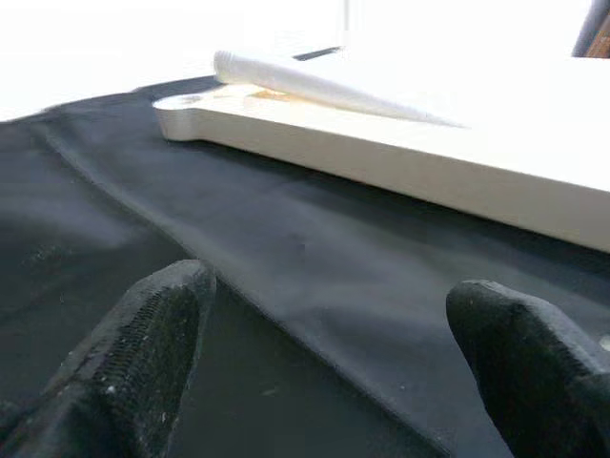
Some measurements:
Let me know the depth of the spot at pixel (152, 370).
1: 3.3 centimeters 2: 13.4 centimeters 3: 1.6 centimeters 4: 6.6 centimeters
4
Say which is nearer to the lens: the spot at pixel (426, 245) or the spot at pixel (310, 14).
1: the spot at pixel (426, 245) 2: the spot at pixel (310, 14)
1
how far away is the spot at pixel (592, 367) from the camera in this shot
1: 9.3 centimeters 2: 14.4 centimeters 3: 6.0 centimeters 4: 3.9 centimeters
3
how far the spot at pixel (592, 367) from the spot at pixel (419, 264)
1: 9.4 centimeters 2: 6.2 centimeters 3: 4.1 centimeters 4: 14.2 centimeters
4
